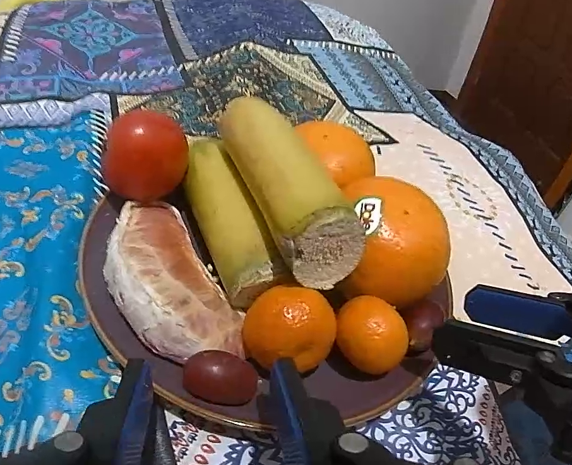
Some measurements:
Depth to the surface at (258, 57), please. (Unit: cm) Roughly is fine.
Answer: 38 centimeters.
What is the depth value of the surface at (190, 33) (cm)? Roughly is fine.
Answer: 43 centimeters.
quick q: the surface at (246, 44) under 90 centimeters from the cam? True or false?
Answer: True.
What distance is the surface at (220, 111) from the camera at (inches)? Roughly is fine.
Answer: 12 inches.
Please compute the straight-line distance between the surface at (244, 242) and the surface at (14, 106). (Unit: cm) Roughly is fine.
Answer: 26 centimeters.
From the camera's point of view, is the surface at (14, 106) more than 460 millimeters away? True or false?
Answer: False.
